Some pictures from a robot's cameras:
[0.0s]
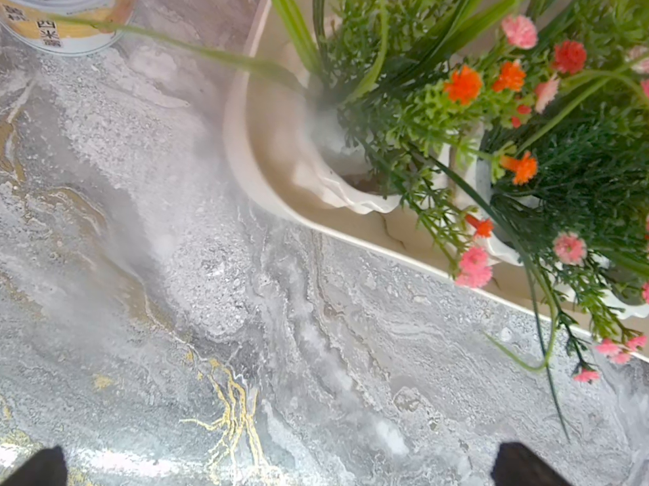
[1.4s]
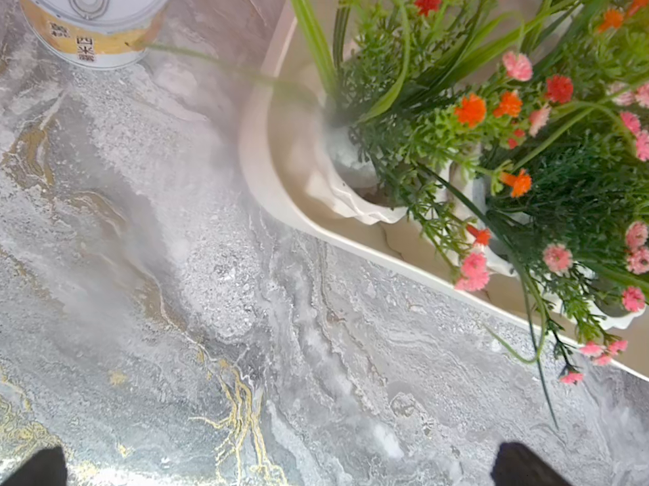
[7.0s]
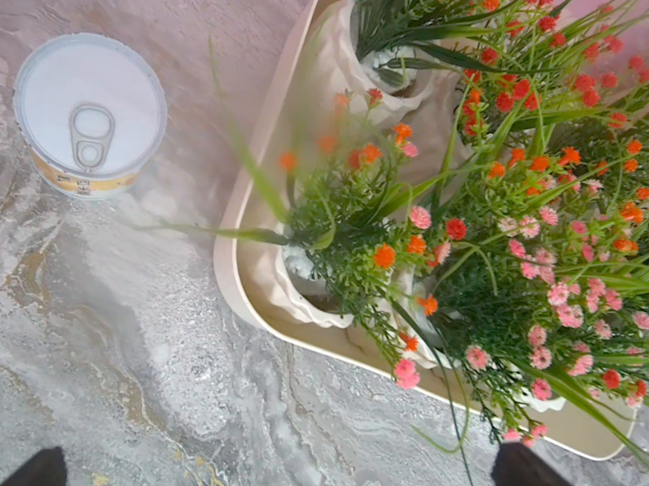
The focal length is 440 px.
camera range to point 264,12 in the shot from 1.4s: 26.6 cm.
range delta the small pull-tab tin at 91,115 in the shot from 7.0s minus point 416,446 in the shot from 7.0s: -15.8 cm.
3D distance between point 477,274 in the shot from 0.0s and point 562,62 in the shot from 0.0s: 6.6 cm.
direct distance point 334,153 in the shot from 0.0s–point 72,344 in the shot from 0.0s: 16.4 cm.
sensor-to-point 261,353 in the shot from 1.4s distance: 28.0 cm.
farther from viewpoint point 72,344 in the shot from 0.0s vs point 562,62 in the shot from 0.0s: Point 72,344 in the shot from 0.0s.
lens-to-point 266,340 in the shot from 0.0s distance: 26.9 cm.
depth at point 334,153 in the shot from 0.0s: 19.8 cm.
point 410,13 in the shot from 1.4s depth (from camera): 16.0 cm.
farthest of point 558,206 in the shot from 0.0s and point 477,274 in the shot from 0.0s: Point 558,206 in the shot from 0.0s.
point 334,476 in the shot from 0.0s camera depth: 29.7 cm.
